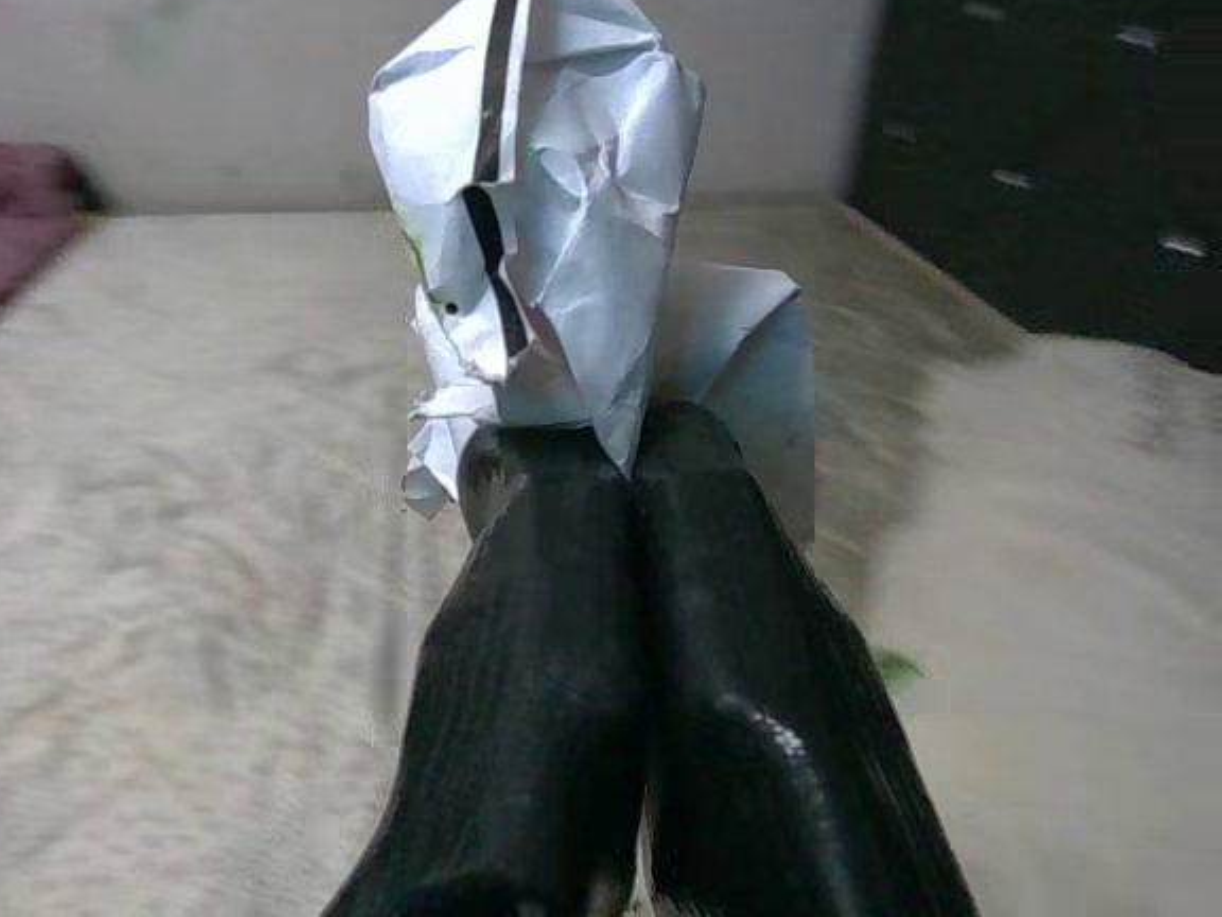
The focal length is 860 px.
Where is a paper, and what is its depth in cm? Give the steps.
Position in the image: (535, 122)
Endpoints: (405, 235), (678, 208)
Span in pixels = sqrt((678 - 405)^2 + (235 - 208)^2) = 274 px
True span: about 2.8 cm
Depth = focal length * true span / span in pixels = 860 * 2.8 / 274 = 8.8 cm
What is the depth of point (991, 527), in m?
0.542
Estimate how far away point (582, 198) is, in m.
0.081
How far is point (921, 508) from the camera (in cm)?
61.0
